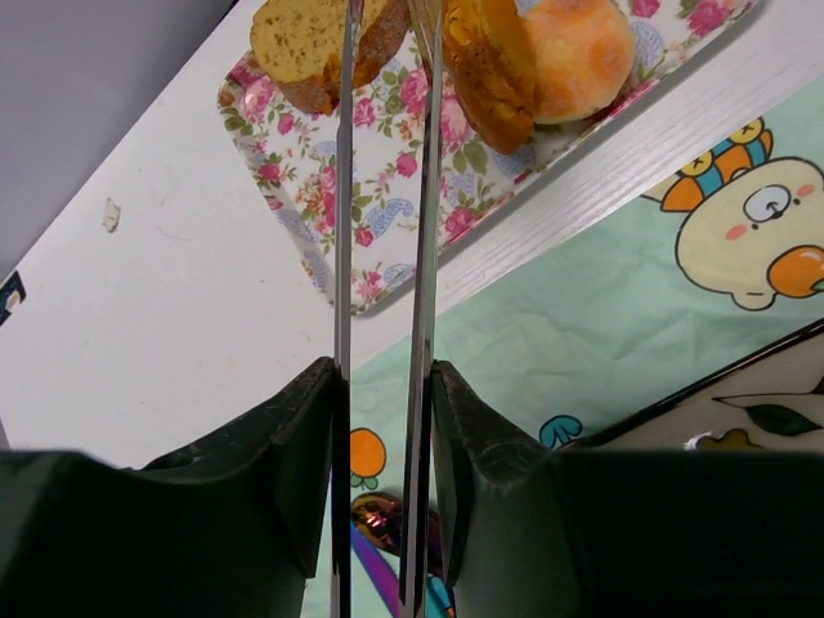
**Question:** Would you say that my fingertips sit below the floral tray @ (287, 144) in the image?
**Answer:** Yep

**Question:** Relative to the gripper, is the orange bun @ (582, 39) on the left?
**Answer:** Nope

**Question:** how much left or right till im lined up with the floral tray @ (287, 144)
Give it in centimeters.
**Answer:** Left 7.9 centimeters

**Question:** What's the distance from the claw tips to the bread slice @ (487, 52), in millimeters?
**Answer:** 181 millimeters

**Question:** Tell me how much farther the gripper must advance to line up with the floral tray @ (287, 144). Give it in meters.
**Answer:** 0.243 meters

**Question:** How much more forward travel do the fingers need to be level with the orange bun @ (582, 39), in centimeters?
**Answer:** 17.6 centimeters

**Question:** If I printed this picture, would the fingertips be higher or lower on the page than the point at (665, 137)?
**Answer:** Lower

